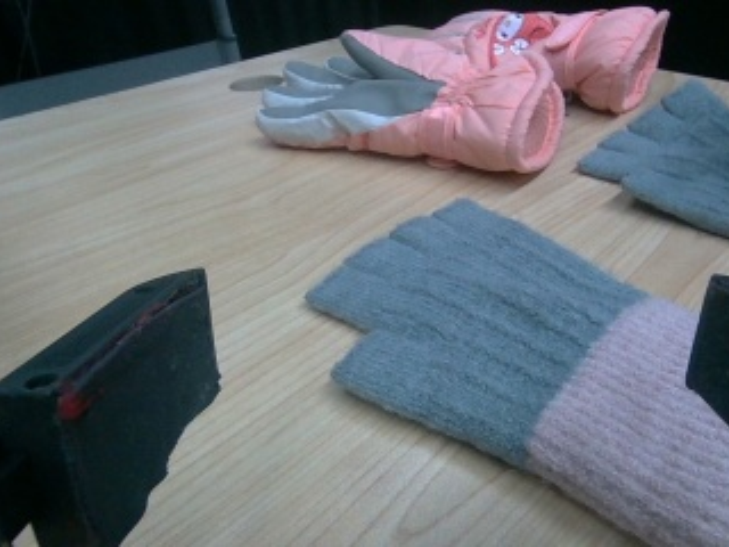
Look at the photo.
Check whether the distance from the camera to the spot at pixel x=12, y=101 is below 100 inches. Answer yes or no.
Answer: Yes.
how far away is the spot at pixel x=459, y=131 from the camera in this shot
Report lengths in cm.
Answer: Approx. 26.3 centimeters.
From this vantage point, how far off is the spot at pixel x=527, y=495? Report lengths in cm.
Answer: Approx. 13.0 centimeters.
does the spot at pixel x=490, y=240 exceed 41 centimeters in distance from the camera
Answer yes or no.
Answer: No.
